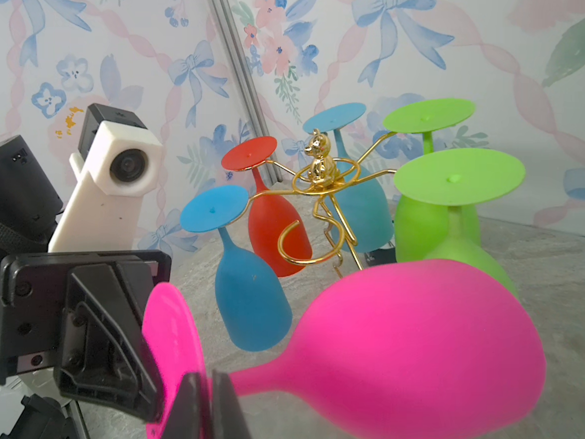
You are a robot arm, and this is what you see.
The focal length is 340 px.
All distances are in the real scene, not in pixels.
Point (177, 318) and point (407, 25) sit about 65.1 cm from each other.
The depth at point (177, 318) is 10.6 cm.
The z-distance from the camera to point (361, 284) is 16.5 cm.
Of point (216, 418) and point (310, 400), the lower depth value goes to point (216, 418).
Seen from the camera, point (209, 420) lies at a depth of 8.1 cm.
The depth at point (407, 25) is 61.7 cm.
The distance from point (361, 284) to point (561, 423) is 39.8 cm.
